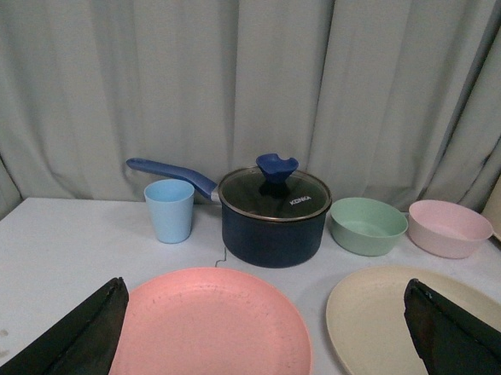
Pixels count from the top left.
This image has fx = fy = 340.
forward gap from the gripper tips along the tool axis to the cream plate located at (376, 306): 24 centimeters
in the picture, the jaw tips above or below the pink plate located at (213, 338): above
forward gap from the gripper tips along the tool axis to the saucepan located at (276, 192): 38 centimeters
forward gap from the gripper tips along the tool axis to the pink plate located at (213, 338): 19 centimeters
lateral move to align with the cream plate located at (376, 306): right: 18 centimeters
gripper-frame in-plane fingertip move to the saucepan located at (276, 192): right: 6 centimeters / down: 16 centimeters
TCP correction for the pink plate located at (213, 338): left: 2 centimeters / down: 26 centimeters
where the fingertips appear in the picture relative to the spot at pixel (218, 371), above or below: above
